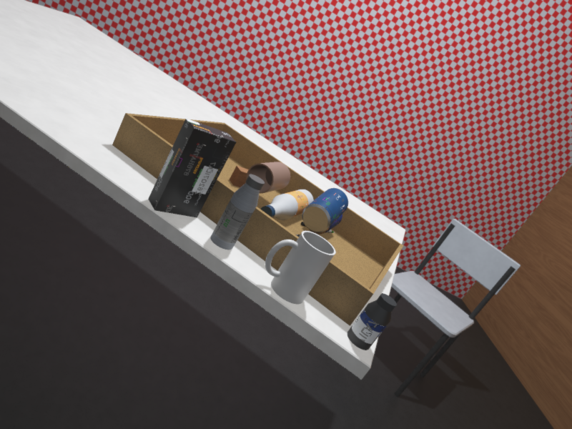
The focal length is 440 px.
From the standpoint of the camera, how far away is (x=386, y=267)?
90.5 centimetres

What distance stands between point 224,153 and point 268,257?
20.2cm

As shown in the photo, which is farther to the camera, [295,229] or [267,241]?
[295,229]

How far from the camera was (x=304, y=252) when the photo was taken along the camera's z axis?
27.90 inches

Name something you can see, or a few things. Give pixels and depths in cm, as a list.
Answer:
- bottle [372,322]: 71.0 cm
- mug [277,172]: 100.6 cm

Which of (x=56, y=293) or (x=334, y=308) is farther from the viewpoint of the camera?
(x=56, y=293)

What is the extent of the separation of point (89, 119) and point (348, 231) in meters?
0.676

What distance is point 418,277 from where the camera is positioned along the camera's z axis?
2.568 metres

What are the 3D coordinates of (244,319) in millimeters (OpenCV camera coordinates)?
(-204, 515, 2152)

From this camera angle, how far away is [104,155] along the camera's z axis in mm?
854

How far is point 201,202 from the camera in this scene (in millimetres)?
813

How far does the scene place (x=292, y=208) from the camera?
100.6cm

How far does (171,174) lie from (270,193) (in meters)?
0.448

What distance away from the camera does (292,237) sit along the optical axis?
2.598 feet

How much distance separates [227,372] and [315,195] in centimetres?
97.6

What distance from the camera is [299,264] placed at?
28.16 inches

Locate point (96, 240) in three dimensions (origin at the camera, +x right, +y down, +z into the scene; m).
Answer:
(-0.897, 0.124, 2.089)

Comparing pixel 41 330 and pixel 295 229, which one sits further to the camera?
pixel 41 330
